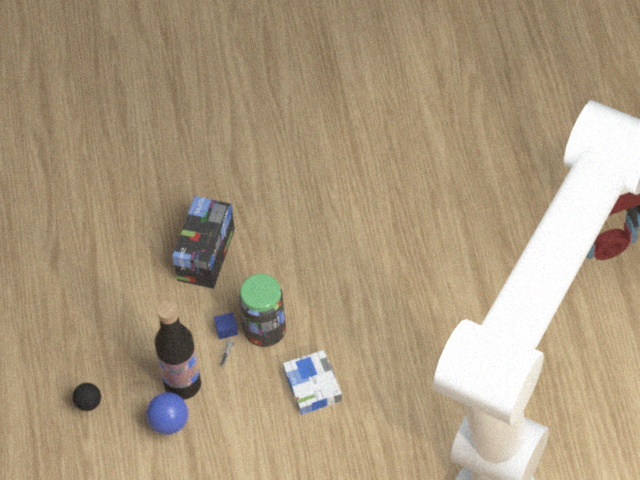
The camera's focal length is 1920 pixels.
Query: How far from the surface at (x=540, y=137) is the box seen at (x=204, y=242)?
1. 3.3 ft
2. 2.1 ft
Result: 2
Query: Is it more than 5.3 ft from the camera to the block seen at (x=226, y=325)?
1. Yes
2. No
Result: 1
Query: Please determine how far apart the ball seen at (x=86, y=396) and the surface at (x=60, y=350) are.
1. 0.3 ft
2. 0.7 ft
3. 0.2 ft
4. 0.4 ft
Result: 4
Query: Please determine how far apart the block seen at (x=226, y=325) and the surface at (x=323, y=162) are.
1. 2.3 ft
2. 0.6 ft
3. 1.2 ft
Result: 3
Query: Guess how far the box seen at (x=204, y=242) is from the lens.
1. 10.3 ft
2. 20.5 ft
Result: 1
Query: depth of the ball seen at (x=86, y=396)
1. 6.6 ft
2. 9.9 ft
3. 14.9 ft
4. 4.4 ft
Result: 2
